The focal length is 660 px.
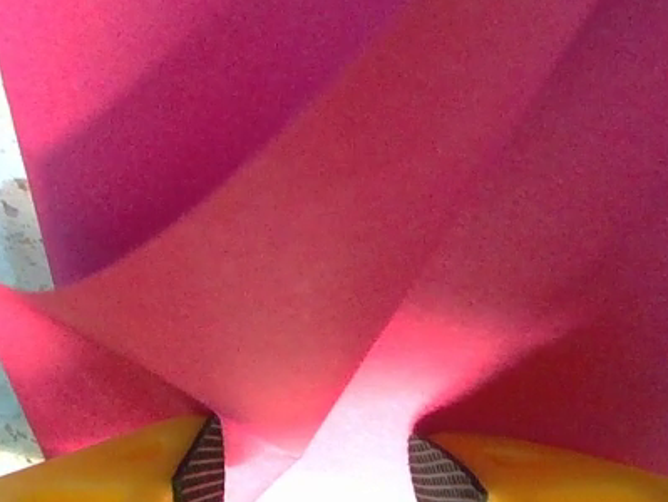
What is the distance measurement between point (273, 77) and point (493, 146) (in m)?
0.02

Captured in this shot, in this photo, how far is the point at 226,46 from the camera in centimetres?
6.7

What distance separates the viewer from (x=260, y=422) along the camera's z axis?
98mm

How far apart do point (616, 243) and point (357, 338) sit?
33mm

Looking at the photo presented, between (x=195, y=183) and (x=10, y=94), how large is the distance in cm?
3.0

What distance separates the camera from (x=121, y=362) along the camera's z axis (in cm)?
10.0

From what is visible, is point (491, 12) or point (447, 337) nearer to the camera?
point (491, 12)

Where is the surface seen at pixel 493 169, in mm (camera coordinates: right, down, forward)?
(16, -8, 64)

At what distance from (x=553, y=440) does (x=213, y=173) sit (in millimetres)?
52

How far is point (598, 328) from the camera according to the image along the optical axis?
7.0 cm

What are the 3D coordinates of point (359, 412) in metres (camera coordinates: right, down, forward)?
(0.003, 0.022, 0.092)

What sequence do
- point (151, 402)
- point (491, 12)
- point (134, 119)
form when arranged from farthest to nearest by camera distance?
1. point (151, 402)
2. point (134, 119)
3. point (491, 12)

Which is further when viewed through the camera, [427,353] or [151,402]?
[151,402]

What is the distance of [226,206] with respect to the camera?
0.258ft

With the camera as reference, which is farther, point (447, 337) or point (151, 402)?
point (151, 402)

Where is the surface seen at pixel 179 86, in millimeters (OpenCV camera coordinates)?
(-17, -19, 72)

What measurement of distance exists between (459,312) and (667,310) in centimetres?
2.1

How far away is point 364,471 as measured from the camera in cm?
9.9

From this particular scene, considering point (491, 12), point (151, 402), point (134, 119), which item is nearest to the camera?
point (491, 12)

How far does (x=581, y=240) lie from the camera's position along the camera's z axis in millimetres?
65

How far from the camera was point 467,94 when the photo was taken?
61 millimetres

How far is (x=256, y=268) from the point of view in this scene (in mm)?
82
